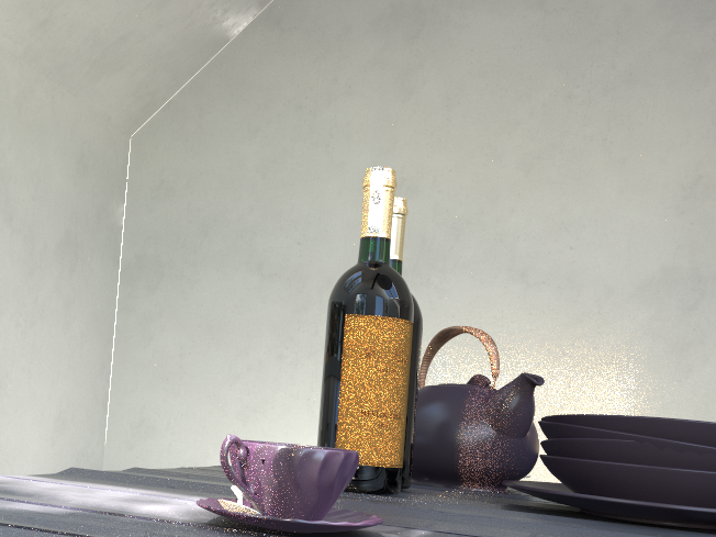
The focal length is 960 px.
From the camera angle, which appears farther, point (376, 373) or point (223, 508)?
point (376, 373)

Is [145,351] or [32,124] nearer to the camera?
[32,124]

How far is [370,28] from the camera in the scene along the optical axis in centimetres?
511

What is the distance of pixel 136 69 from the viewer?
4.87 m

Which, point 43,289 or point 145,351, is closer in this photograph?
point 43,289

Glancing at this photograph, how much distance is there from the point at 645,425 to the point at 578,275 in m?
3.81

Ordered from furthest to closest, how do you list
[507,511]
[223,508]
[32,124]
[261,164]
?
[261,164] → [32,124] → [507,511] → [223,508]

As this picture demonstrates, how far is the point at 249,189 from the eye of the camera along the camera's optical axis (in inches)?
201

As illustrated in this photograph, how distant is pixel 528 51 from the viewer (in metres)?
4.92

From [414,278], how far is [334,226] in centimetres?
49

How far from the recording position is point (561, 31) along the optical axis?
4910mm

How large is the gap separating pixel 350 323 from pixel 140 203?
14.4 feet

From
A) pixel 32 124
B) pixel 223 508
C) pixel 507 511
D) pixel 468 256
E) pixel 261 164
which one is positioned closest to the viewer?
pixel 223 508

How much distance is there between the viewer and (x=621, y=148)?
475cm

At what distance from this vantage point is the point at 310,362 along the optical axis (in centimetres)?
487

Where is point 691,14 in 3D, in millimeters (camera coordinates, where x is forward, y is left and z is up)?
(4800, -1468, 1112)

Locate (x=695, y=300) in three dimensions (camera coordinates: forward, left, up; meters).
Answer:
(4.57, -1.46, -0.16)

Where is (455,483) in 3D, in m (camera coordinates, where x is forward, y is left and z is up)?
(1.31, -0.13, -0.29)

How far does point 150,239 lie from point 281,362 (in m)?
1.01

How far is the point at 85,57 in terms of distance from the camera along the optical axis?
14.8 feet

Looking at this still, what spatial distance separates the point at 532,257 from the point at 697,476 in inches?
152

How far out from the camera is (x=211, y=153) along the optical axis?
17.0 ft

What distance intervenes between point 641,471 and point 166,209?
14.6 feet
